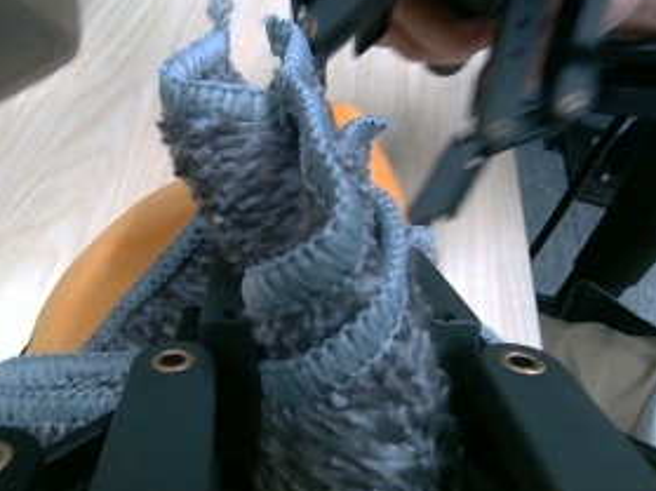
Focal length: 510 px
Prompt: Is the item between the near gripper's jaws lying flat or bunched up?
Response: Bunched up

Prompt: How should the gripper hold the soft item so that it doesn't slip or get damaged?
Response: Close the jaws firmly on a thick fold of the cloth, and lift slowly so the stitched edging doesn't snag.

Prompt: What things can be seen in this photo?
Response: A fuzzy grey cloth with stitched edges, a smooth orange object, black gripper parts, part of a hand and a light wooden table.

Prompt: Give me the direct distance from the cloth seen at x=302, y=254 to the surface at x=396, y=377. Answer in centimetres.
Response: 2.1

